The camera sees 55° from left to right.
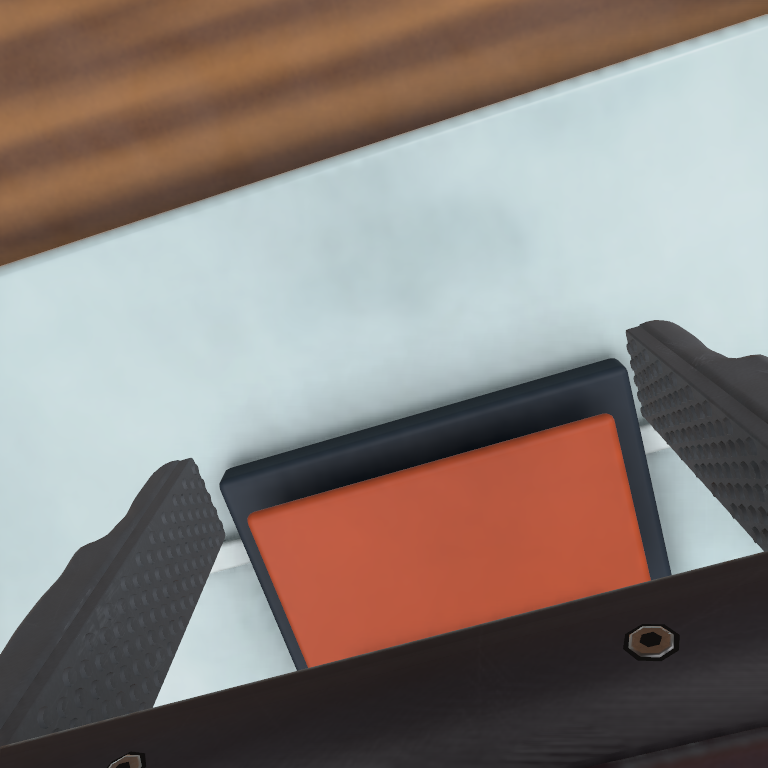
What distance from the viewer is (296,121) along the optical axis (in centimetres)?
28.0

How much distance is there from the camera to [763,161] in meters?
0.257

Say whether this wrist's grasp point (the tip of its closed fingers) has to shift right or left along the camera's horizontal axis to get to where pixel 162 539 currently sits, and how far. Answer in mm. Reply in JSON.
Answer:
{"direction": "left", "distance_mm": 55}

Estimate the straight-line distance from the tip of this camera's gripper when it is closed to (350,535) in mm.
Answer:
92

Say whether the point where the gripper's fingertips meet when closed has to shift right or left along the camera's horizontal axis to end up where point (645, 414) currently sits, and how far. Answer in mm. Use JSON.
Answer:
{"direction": "right", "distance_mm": 56}

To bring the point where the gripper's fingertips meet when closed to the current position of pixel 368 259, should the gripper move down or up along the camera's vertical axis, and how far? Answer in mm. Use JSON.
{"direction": "up", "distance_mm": 59}

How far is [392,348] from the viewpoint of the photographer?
0.279 m

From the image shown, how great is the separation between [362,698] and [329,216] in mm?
215

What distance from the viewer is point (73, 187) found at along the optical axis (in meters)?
0.288

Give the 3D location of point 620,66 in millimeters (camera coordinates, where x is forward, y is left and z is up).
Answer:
(249, -80, 107)

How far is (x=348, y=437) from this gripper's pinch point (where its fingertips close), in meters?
0.101

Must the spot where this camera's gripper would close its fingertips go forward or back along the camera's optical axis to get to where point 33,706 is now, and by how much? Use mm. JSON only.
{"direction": "back", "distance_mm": 80}

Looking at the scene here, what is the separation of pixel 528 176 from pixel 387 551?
0.143m

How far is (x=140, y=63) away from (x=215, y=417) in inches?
5.33

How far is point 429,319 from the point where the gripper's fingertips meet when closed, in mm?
98

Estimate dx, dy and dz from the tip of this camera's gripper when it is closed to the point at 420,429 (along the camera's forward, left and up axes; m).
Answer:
(0.089, -0.006, -0.004)

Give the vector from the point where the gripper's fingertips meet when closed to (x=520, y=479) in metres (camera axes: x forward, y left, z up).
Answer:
(0.072, -0.040, -0.020)

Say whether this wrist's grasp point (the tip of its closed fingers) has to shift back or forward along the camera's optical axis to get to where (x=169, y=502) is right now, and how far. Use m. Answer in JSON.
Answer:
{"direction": "back", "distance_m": 0.018}

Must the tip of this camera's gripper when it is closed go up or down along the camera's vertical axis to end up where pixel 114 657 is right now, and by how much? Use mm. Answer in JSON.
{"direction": "down", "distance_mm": 34}

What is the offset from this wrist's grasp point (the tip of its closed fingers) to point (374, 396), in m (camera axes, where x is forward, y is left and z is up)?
(0.100, 0.012, 0.009)
